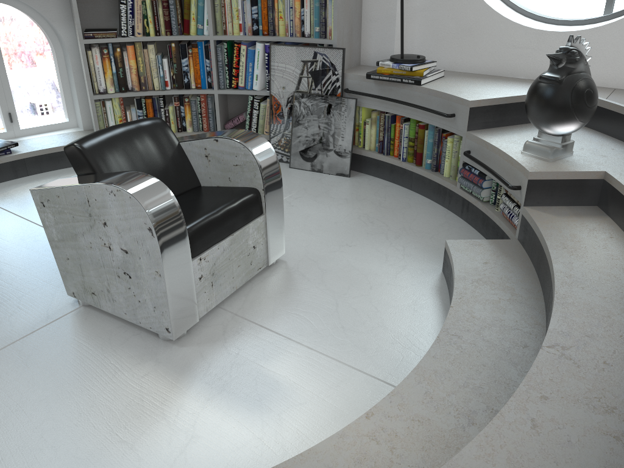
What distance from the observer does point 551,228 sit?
232cm

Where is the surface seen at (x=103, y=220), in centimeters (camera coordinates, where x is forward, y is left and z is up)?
(207, 80, -1)

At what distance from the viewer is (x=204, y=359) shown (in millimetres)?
2088

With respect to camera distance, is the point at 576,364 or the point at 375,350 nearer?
the point at 576,364

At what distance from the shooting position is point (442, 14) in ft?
12.0

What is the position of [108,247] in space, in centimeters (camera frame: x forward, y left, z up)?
(213, 80, -12)

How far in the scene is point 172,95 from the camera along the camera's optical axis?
440 centimetres

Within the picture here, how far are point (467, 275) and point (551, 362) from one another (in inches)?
30.7

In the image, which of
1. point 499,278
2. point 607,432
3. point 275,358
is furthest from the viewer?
point 499,278

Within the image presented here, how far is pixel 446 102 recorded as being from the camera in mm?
3147

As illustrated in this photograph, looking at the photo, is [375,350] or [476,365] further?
[375,350]

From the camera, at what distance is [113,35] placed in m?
3.85

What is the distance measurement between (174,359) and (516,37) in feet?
9.31

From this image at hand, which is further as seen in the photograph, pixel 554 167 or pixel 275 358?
pixel 554 167

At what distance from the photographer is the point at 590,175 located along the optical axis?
2462 mm

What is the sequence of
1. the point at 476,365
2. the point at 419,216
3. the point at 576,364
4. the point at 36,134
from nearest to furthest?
the point at 576,364 < the point at 476,365 < the point at 419,216 < the point at 36,134

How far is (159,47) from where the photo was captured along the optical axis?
4.23 metres

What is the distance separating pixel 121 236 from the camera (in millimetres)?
2053

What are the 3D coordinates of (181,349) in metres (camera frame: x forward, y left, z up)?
(2.14, 0.52, -0.52)

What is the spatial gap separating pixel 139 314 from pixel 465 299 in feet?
4.31

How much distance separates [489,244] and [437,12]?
189 cm

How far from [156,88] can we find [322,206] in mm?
1685

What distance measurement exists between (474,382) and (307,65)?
2667 millimetres
